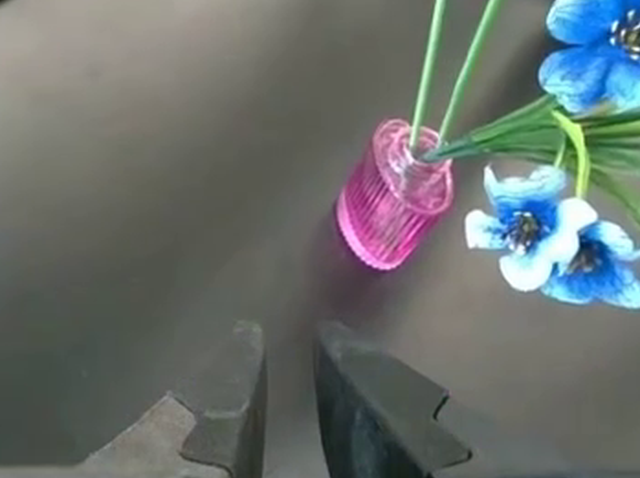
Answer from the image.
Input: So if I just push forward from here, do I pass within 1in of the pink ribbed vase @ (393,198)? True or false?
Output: false
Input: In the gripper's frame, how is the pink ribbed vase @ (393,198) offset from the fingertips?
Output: right 2.9in, down 1.3in, forward 8.7in
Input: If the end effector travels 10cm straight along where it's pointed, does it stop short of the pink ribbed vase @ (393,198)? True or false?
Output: true
